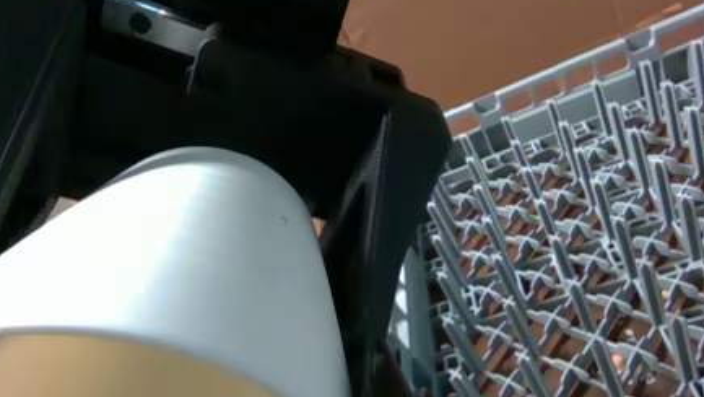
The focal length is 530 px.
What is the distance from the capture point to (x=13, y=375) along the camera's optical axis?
0.093 meters

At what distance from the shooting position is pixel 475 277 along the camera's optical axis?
580mm

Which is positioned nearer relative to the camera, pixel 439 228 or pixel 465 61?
pixel 439 228

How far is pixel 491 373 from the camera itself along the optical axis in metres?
0.489

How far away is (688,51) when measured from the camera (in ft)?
2.037

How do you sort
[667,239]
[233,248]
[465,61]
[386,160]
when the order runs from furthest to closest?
[465,61] → [667,239] → [386,160] → [233,248]

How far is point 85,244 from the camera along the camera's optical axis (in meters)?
0.076

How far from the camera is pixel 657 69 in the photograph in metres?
0.634

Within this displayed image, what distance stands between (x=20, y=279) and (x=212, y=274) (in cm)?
2.4

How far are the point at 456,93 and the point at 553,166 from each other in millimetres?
278

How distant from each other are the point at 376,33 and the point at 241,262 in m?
0.775

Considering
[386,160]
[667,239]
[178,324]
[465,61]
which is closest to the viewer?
[178,324]

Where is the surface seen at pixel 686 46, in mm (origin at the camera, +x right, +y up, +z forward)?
(394, 179, 619)

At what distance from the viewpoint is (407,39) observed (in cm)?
81.6

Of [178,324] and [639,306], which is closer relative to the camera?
[178,324]

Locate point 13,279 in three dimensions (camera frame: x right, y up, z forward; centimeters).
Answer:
(-4.4, -1.0, 6.7)

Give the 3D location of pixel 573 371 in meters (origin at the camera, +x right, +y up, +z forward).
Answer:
(0.185, -0.145, 0.444)

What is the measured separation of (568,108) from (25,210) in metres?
0.662

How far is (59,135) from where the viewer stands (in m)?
0.124

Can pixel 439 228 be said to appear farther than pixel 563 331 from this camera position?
Yes

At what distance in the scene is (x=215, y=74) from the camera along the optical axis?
5.25 inches

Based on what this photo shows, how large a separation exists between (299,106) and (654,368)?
41.5cm

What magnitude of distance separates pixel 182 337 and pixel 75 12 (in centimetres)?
9.2
